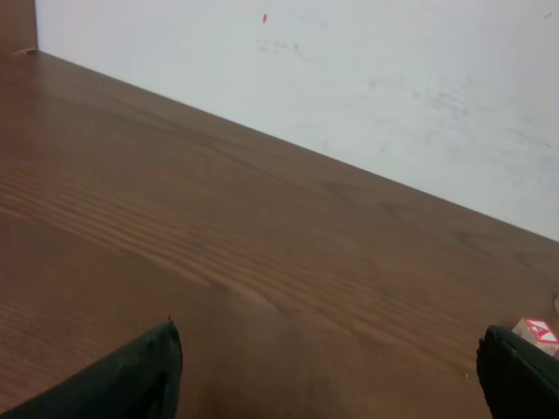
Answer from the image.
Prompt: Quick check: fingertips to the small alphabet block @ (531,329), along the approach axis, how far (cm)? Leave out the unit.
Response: 19.9

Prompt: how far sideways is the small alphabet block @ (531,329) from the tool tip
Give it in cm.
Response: right by 18.9

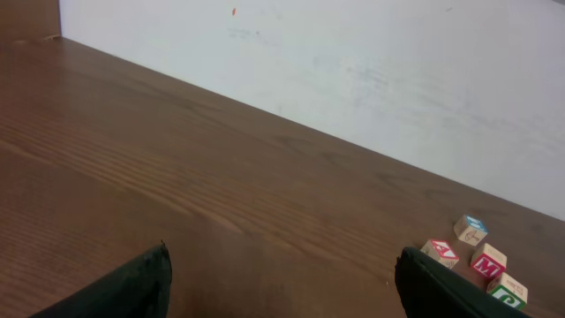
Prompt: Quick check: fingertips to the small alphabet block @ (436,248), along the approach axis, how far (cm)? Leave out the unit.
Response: 20.1

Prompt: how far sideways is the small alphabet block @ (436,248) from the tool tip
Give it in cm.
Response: right by 19.0

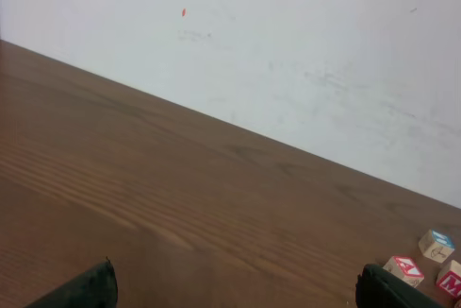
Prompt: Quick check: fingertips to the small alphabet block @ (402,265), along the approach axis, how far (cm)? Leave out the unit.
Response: 20.1

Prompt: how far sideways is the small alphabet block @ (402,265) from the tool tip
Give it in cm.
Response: right by 19.2

